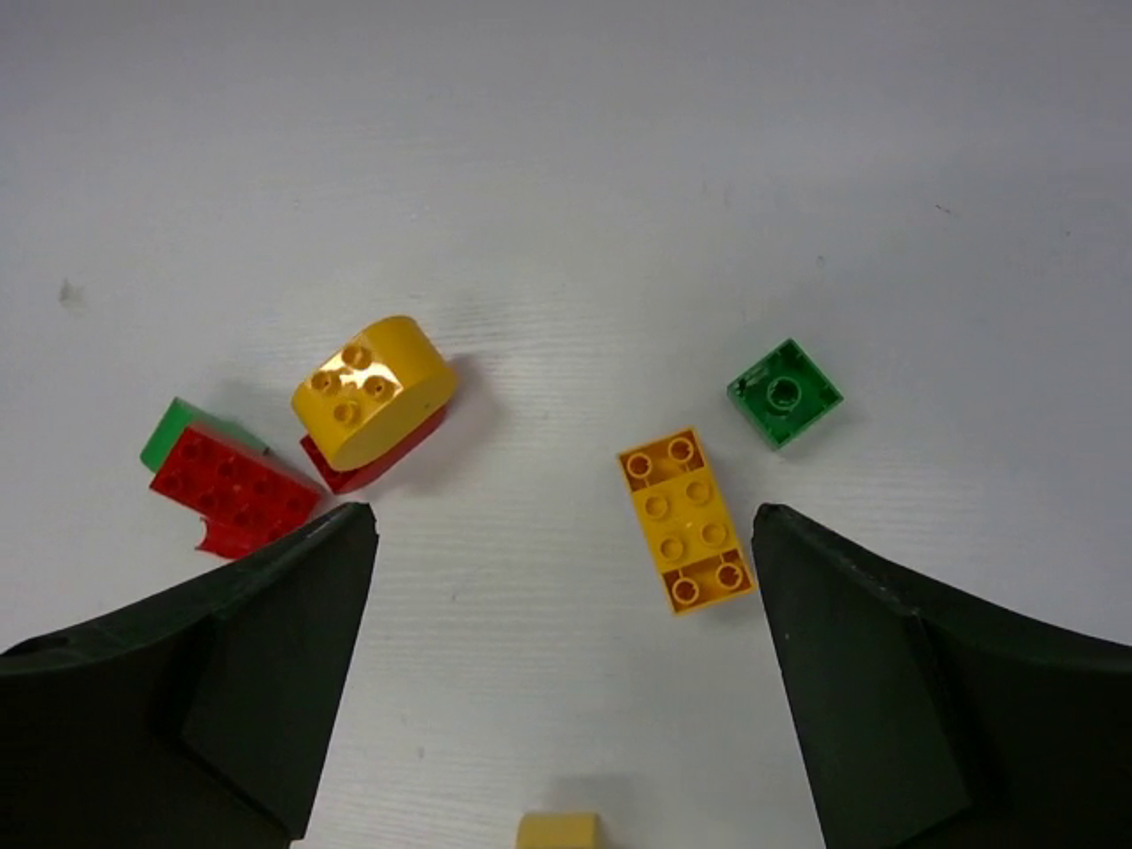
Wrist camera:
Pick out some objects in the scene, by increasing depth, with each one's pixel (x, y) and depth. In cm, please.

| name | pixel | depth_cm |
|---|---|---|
| yellow toy brick | [697, 552] | 25.0 |
| yellow toy brick | [390, 377] | 26.5 |
| green toy brick | [784, 393] | 27.5 |
| red toy brick | [207, 473] | 29.6 |
| red toy brick | [351, 480] | 30.6 |
| green toy brick | [179, 414] | 31.4 |
| red toy brick | [227, 542] | 32.2 |

